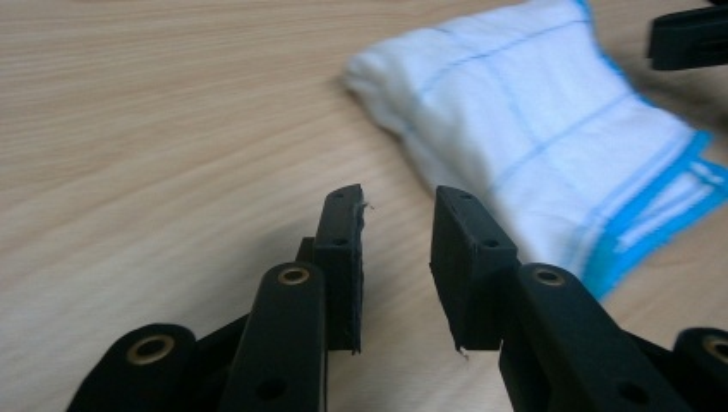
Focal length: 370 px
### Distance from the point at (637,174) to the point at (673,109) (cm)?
It's about 12.5 centimetres.

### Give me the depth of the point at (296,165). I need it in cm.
About 14.3 centimetres.

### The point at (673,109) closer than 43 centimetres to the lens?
Yes.

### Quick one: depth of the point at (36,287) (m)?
The depth is 0.101 metres.

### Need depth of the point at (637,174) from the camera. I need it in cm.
Approximately 16.1 centimetres.

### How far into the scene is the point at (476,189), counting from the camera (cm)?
13.9 centimetres from the camera.

